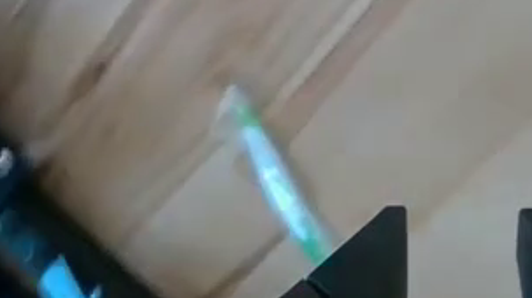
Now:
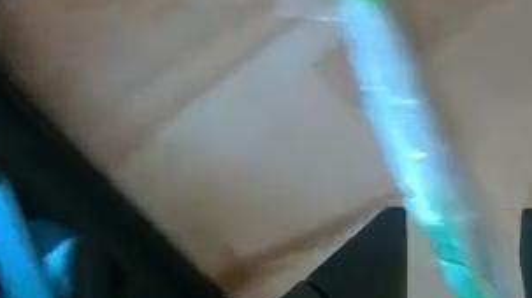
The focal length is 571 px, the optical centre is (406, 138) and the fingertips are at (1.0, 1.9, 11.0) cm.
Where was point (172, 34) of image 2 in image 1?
[153, 163]
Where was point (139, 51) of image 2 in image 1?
[134, 176]
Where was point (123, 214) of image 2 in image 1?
[128, 278]
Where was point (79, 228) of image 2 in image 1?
[106, 284]
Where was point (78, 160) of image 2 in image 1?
[102, 245]
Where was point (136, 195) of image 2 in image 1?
[133, 265]
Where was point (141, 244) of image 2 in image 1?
[141, 293]
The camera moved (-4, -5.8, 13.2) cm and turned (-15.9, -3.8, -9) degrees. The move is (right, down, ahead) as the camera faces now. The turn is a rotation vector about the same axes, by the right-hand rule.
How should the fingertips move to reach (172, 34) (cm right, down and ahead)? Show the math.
Match in image 1: (153, 163)
Lens distortion: small
Without the rotation = (153, 163) rotated by (15.9, 3.8, 9) degrees = (201, -34)
Disparity in y = -34 - 34 = -68 px
Pixels from centre = -34 - 138 = -172 px
Depth = (focal length * move down - pixels from centre * move ahead) / disparity = (571 * (-5.8) - (-172) * 13.2) / (-68) = (-3311.8 - (-2270.4)) / (-68) = -1041.4 / (-68) = 15.3 cm
Right of the camera = (x - centre x) * depth / focal length = (172 - 406) * 15.3 / 571 = -6.3 cm
Down from the camera = (y - centre y) * depth / focal length = (34 - 138) * 15.3 / 571 = -2.8 cm
Offset = (right, down, depth) - fingertips = (-6.3, -2.8, 15.3) - (1.0, 1.9, 11.0) = (-7.3, -4.7, 4.3) cm
Between the fingers? no
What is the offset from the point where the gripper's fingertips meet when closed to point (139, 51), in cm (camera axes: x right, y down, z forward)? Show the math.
Match in image 1: (134, 176)
Lens distortion: small
Without the rotation = (134, 176) rotated by (15.9, 3.8, 9) degrees = (182, -23)
Disparity in y = -23 - 51 = -74 px
Pixels from centre = -23 - 138 = -161 px
Depth = (focal length * move down - pixels from centre * move ahead) / disparity = (571 * (-5.8) - (-161) * 13.2) / (-74) = (-3311.8 - (-2125.2)) / (-74) = -1186.6 / (-74) = 16.0 cm
Right of the camera = (x - centre x) * depth / focal length = (139 - 406) * 16.0 / 571 = -7.5 cm
Down from the camera = (y - centre y) * depth / focal length = (51 - 138) * 16.0 / 571 = -2.4 cm
Offset = (right, down, depth) - fingertips = (-7.5, -2.4, 16.0) - (1.0, 1.9, 11.0) = (-8.5, -4.3, 5.0) cm
Between the fingers? no
